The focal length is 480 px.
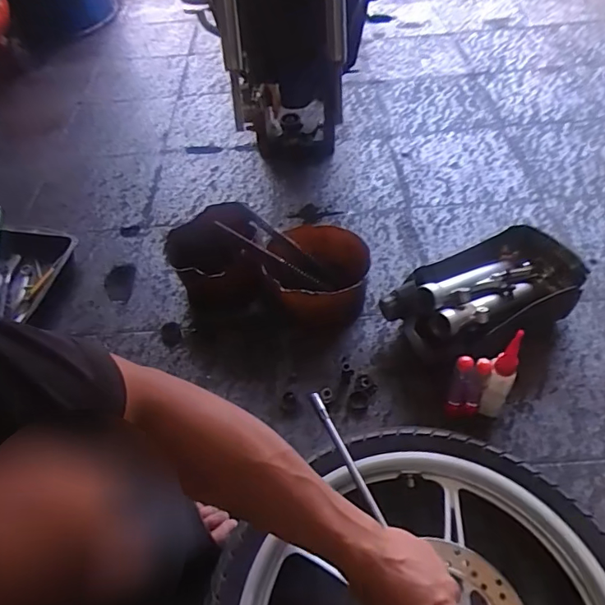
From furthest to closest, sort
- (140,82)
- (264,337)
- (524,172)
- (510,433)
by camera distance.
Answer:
1. (140,82)
2. (524,172)
3. (264,337)
4. (510,433)

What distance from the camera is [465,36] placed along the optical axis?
1575 mm

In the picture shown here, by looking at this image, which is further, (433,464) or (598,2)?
(598,2)

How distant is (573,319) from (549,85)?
0.828 metres

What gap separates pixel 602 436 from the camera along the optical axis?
726 mm

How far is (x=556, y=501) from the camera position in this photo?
610mm

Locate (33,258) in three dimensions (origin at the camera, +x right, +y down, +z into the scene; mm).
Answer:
(-574, -94, 1036)

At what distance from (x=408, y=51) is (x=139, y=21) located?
107.3cm

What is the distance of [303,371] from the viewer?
840 mm

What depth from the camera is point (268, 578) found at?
58.9cm

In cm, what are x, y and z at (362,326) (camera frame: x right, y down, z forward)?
(11.2, 4.5, 89.2)

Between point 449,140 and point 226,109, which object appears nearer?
point 449,140

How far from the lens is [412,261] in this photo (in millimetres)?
975

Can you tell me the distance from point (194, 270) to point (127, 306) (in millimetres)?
194

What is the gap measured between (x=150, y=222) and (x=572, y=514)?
3.195 feet

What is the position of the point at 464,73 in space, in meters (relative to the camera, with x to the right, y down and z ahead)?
(0.477, -0.676, 1.436)

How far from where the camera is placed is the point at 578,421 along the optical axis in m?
0.746

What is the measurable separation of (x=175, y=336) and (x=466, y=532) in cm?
59.0

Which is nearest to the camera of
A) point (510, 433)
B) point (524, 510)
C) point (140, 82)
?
point (524, 510)

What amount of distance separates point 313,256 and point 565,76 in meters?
1.042

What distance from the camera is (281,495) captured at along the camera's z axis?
41.0 centimetres

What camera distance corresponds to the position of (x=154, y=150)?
128.9cm
